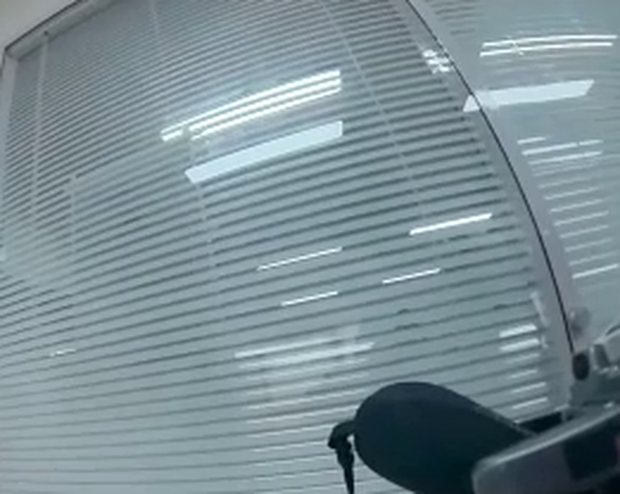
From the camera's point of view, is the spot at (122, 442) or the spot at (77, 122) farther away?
the spot at (77, 122)
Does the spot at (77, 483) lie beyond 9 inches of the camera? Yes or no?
yes
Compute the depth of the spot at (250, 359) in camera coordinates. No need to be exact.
21 inches
